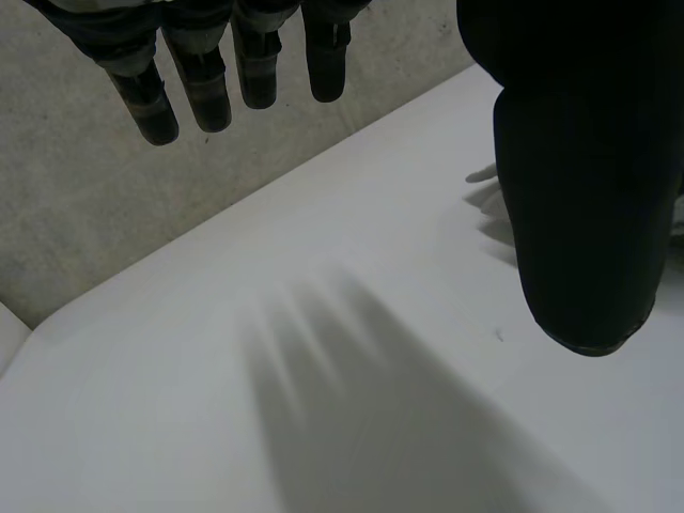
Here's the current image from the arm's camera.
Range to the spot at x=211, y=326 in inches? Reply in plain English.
Estimated at 13.5 inches.
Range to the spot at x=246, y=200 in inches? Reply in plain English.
Estimated at 25.1 inches.
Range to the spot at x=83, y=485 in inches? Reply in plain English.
Estimated at 9.8 inches.
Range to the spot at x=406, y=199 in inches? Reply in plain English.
Estimated at 14.7 inches.
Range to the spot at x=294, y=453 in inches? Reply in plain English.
Estimated at 7.8 inches.
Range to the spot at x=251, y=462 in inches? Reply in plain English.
Estimated at 8.1 inches.
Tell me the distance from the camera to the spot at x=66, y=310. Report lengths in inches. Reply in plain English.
The spot at x=66, y=310 sits about 23.0 inches away.
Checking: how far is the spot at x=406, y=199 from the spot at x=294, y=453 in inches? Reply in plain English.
The distance is about 9.5 inches.
